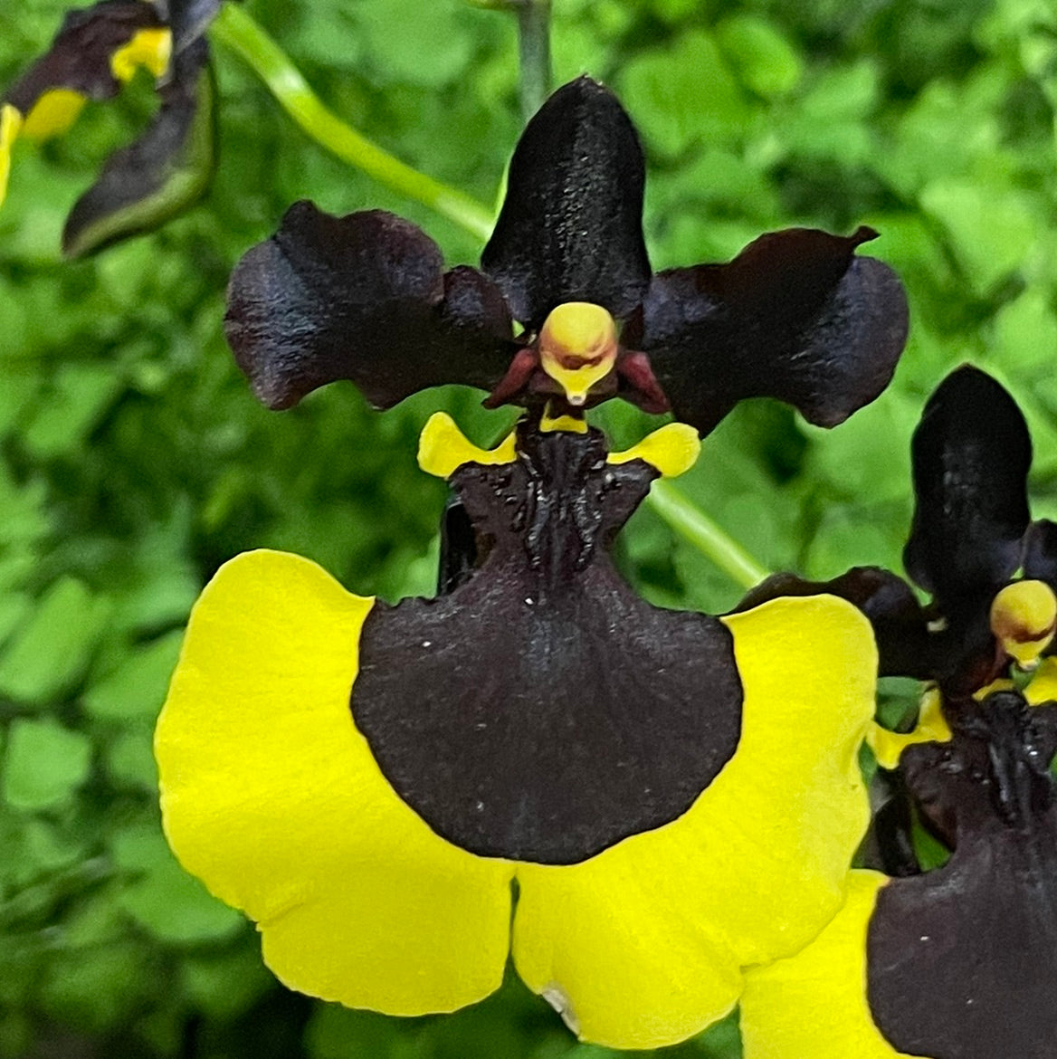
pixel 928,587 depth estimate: 8.7 centimetres.
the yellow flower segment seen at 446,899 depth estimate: 7.8 centimetres.
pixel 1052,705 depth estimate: 8.7 centimetres.
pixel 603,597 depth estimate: 8.1 centimetres.
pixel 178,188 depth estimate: 10.8 centimetres.
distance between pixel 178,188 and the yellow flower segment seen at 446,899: 4.6 centimetres.
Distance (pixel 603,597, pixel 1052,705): 2.0 centimetres.
